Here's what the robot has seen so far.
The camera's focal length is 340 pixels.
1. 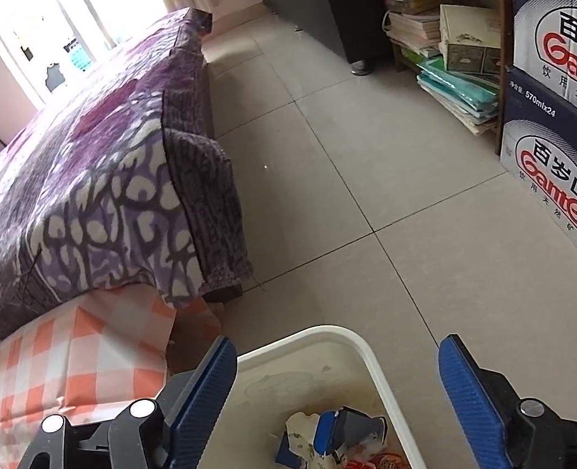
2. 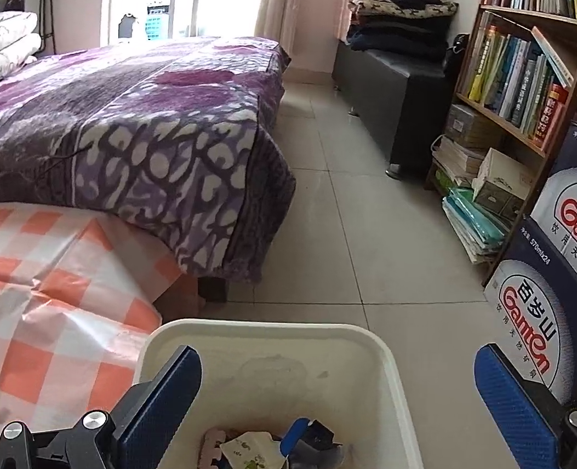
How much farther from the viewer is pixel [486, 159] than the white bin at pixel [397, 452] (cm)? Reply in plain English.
Relative to the white bin at pixel [397, 452], pixel [486, 159] is further back by 53.4 cm.
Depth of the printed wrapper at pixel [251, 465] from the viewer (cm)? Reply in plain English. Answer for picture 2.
Relative to the camera, the printed wrapper at pixel [251, 465] sits at a depth of 35.4 cm.
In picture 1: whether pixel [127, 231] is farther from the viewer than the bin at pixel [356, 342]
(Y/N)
Y
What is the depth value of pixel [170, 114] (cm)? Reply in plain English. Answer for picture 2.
Along the camera's viewing axis, pixel [170, 114] is 46.3 cm out.
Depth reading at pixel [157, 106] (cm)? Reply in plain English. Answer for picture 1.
The camera sees pixel [157, 106] at a depth of 48.4 cm.
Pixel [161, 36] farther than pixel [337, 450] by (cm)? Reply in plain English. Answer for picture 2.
From the viewpoint, pixel [161, 36] is farther than pixel [337, 450] by approximately 182.8 cm.
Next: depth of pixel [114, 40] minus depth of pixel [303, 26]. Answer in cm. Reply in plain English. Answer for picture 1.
Relative to pixel [303, 26], pixel [114, 40] is further back by 64.1 cm.
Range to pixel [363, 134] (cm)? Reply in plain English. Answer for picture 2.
The estimated depth of pixel [363, 134] from the camera is 149.1 cm.
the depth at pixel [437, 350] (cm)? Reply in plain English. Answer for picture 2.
The estimated depth of pixel [437, 350] from the camera is 58.4 cm.
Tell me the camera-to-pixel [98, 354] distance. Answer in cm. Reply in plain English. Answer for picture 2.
The camera sees pixel [98, 354] at a depth of 25.5 cm.
